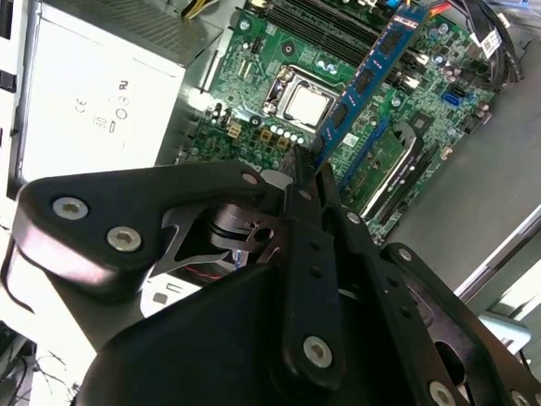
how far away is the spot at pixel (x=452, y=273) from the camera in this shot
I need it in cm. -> Around 30.8 cm.
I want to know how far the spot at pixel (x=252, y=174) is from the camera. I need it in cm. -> Around 12.5 cm.
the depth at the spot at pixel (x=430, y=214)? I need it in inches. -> Around 14.6 in.
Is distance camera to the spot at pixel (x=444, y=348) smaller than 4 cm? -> No.
